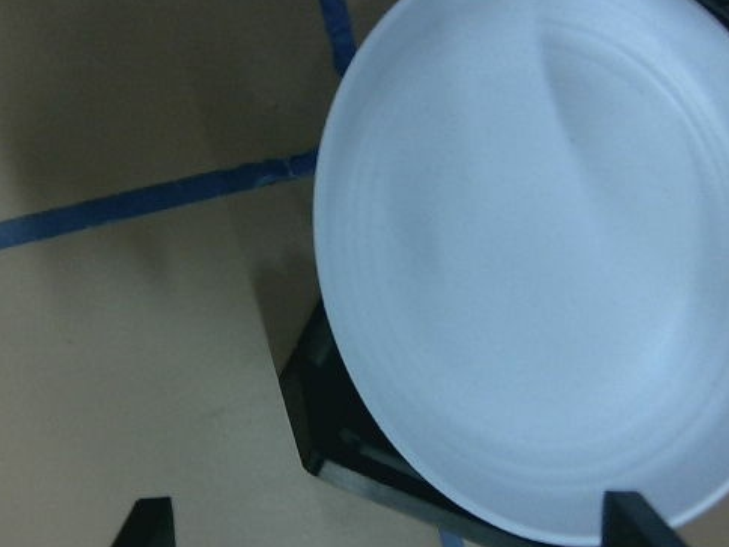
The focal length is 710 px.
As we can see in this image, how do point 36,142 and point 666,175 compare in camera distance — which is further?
point 666,175

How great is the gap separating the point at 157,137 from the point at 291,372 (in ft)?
0.344

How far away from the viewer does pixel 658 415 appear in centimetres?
28.0

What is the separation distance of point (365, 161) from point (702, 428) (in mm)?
164

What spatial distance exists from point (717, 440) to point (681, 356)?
0.034 meters

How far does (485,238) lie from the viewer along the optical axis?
0.269 m

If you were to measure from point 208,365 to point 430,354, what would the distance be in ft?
0.302

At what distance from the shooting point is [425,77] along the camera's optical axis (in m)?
0.253

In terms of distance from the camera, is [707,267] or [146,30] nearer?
[146,30]

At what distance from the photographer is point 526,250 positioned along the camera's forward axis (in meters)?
0.274

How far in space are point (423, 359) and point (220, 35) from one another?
0.145m

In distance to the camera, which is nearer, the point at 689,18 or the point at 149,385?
the point at 689,18

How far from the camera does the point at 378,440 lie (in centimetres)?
23.9

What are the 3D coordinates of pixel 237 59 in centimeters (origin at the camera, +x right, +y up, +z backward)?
(-4.9, 8.2, -26.7)

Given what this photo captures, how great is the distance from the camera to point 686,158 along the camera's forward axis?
28.4 cm

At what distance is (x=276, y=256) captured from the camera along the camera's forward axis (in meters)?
0.284

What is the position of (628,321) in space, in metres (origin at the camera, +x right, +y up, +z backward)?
(0.106, -0.019, -0.289)

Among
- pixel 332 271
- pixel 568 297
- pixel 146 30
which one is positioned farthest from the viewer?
pixel 568 297

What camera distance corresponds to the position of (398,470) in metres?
0.239

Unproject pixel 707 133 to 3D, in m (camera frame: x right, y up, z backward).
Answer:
(0.134, 0.055, -0.279)

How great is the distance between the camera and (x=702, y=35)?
257 millimetres

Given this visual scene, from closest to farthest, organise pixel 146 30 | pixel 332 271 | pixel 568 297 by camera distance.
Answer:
1. pixel 332 271
2. pixel 146 30
3. pixel 568 297
